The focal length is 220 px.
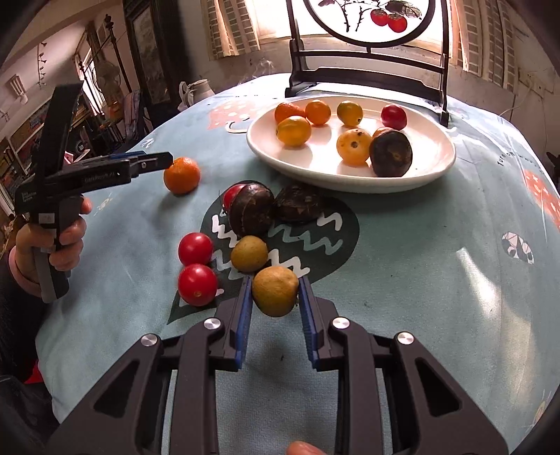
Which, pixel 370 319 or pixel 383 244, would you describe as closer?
pixel 370 319

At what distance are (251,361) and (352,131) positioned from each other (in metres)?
0.212

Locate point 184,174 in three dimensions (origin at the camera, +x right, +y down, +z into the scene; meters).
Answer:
(-0.106, -0.061, 0.223)

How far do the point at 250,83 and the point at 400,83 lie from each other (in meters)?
0.448

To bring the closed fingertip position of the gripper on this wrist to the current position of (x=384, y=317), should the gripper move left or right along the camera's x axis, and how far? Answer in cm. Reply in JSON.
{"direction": "right", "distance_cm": 6.7}

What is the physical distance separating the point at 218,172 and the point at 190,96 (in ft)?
3.018

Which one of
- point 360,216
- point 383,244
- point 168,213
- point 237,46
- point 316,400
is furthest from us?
point 237,46

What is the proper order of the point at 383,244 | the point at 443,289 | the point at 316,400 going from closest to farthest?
the point at 316,400
the point at 443,289
the point at 383,244

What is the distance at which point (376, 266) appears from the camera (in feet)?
0.466

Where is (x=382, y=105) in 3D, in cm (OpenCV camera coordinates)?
(17.0, -19.8, 27.7)

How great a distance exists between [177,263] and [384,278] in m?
0.167

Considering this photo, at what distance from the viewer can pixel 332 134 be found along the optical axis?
0.260 metres

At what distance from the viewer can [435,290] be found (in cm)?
11.7

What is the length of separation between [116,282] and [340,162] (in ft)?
0.867

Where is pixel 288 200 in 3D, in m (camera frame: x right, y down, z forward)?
(0.009, -0.022, 0.174)

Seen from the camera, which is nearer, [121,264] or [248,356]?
[248,356]

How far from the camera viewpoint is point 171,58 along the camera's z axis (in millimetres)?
1000

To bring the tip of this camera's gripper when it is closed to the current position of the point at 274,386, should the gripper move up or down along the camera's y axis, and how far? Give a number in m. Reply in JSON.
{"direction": "down", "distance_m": 0.057}

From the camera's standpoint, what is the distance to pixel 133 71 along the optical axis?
1188 mm

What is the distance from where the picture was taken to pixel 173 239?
193mm

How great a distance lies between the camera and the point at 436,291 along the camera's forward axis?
116 millimetres

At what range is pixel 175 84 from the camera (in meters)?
1.149

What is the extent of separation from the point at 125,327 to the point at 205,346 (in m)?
0.134

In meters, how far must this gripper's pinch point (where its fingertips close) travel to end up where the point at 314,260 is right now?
0.040

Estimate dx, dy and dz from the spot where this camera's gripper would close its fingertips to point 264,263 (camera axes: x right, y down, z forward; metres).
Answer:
(-0.010, -0.011, 0.025)

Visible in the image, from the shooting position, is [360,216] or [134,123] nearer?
[360,216]

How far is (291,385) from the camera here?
0.334 ft
